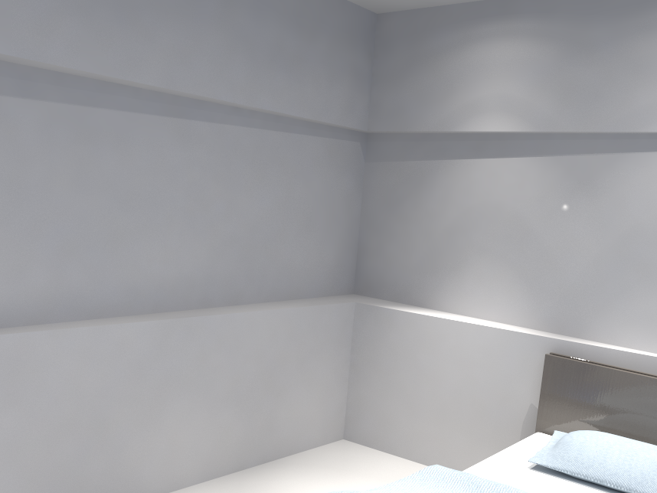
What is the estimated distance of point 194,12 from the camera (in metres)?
3.24

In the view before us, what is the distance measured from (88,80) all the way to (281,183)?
134cm

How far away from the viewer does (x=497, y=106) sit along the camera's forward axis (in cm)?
391

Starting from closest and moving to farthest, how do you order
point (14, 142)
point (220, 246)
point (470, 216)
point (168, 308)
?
point (14, 142), point (168, 308), point (220, 246), point (470, 216)

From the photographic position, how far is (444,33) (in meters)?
4.11

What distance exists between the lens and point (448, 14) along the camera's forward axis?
410cm

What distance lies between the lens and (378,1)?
13.5ft

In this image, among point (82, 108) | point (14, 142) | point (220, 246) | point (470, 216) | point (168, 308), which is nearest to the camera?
point (14, 142)

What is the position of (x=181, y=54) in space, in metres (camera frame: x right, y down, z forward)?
(-0.70, -0.91, 3.21)

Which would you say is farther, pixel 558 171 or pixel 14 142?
pixel 558 171

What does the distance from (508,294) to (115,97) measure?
2.40m

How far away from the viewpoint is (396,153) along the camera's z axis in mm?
4453

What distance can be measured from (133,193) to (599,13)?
8.35ft

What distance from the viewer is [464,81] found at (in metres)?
4.04

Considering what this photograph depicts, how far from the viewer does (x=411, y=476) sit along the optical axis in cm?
273

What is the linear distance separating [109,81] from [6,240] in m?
0.85

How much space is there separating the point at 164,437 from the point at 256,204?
4.48 feet

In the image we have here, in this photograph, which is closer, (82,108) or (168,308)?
(82,108)

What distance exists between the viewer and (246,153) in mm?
3776

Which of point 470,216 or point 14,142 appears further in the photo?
point 470,216

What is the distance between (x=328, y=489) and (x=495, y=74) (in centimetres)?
249

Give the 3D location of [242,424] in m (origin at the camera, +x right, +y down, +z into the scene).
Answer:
(-0.48, 0.98, 3.73)

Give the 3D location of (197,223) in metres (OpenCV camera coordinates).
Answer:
(-0.69, -0.12, 3.56)
